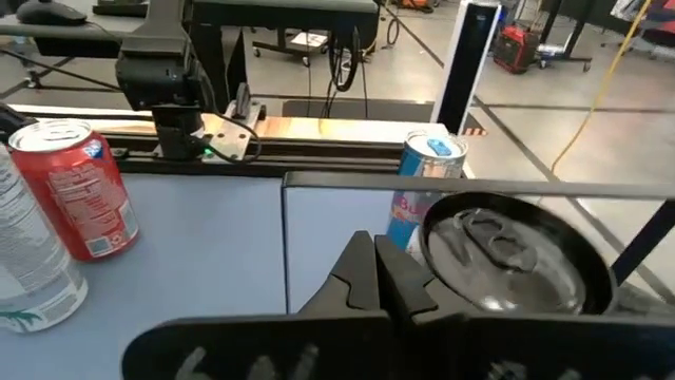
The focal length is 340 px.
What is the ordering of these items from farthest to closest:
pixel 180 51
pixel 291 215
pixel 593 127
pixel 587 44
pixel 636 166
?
pixel 587 44, pixel 593 127, pixel 636 166, pixel 180 51, pixel 291 215

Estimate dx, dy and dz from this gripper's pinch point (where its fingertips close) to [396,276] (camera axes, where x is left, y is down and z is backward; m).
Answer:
(-0.001, 0.000, 0.033)

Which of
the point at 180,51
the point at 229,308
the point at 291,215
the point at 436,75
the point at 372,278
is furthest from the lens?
the point at 436,75

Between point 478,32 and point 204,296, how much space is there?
59.90 inches

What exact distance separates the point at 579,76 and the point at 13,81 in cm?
521.0

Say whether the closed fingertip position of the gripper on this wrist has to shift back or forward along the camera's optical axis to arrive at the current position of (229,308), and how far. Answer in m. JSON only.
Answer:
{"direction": "forward", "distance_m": 0.187}

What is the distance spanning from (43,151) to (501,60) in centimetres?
412.6

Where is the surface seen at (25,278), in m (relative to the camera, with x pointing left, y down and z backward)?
(0.223, 0.061, -0.237)

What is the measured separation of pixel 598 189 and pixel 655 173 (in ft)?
9.323

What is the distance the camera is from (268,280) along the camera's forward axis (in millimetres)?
322

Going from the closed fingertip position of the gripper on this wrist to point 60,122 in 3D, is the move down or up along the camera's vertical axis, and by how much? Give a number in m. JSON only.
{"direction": "up", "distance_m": 0.077}

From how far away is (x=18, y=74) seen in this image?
2.622m

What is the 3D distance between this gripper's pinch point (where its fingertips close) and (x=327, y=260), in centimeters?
7.1

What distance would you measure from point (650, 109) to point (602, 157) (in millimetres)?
1385

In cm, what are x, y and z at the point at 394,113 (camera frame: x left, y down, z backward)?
(-39.8, -59.0, -258.4)

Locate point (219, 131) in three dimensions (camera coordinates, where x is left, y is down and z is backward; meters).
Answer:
(0.175, -0.086, -0.485)

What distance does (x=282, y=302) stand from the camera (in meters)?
0.305

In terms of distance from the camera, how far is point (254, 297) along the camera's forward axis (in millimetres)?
307

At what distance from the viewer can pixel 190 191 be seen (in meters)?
0.415

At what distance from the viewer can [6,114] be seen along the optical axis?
390 millimetres

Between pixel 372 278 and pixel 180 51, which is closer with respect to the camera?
pixel 372 278

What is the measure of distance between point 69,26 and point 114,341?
75.0 cm

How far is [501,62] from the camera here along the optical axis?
3656mm

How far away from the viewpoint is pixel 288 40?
3.533 metres

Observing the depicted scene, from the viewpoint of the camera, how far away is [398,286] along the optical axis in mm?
72

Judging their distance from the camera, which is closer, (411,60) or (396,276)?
(396,276)

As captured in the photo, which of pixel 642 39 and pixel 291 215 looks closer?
pixel 291 215
